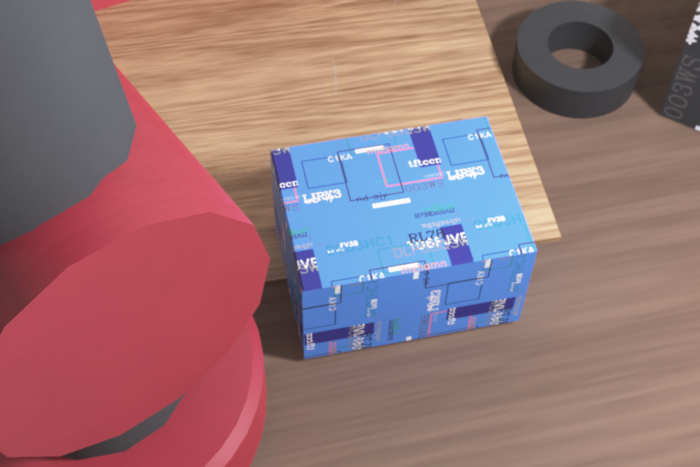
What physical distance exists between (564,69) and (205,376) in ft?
0.78

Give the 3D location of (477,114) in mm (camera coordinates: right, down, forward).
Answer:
(62, -57, 549)

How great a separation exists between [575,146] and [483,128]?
0.09 meters

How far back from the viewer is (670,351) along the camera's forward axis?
0.48 meters

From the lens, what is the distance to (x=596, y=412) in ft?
1.51

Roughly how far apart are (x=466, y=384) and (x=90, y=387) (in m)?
0.18

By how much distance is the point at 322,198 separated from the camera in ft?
1.48

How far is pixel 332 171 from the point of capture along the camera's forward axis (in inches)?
18.10

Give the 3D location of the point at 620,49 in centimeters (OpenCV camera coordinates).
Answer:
(13.1, -8.9, 55.3)

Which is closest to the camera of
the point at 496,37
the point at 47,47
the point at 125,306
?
the point at 47,47

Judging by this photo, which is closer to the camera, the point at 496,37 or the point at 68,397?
the point at 68,397

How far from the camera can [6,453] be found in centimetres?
32.7

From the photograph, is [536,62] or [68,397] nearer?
[68,397]

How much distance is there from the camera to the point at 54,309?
29.4 centimetres

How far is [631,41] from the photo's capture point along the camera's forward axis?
0.56m

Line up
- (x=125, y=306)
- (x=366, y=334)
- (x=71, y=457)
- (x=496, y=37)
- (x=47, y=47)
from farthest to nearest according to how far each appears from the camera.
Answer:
(x=496, y=37)
(x=366, y=334)
(x=71, y=457)
(x=125, y=306)
(x=47, y=47)

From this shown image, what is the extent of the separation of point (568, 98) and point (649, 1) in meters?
0.10

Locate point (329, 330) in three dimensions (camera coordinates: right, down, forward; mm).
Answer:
(-8, 38, 455)

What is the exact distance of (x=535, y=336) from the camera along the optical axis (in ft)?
1.58

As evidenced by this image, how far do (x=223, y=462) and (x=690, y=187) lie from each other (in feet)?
0.84

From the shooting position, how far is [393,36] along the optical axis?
57.8 cm

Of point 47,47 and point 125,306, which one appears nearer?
point 47,47
